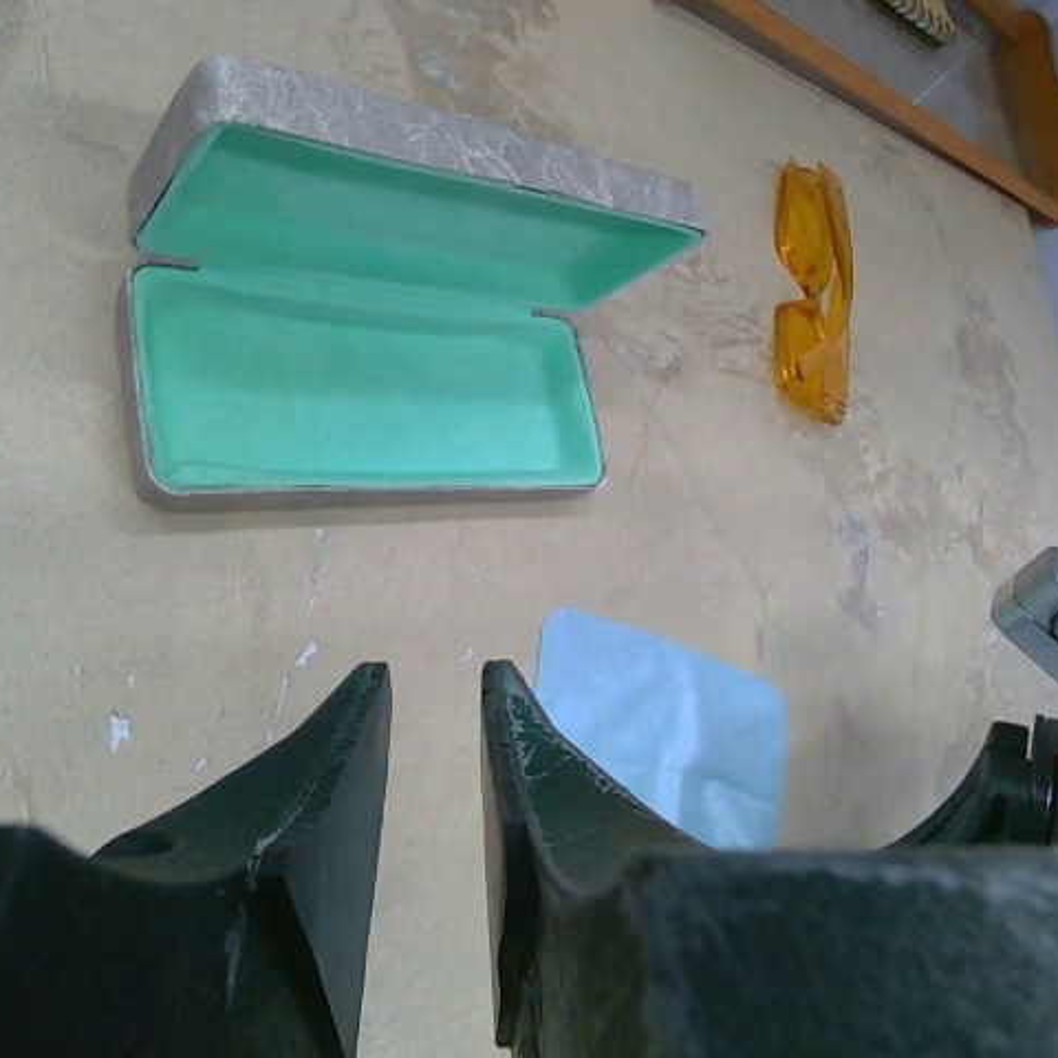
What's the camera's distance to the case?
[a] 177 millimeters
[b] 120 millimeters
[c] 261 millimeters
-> c
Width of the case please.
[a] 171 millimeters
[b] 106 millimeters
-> b
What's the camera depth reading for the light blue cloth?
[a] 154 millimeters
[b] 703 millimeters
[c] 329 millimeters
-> c
